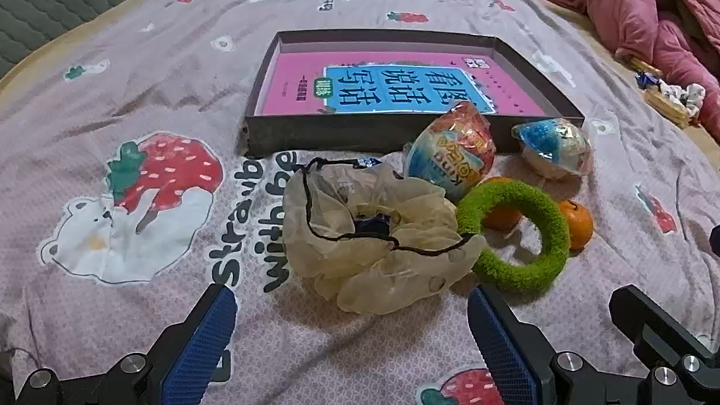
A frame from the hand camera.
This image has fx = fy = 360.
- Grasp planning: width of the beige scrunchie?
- Around 10.0 centimetres.
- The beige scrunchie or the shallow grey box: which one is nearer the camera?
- The beige scrunchie.
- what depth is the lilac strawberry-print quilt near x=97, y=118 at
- Around 31.5 centimetres.
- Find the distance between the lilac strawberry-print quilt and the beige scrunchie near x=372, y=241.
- Around 33.9 centimetres.
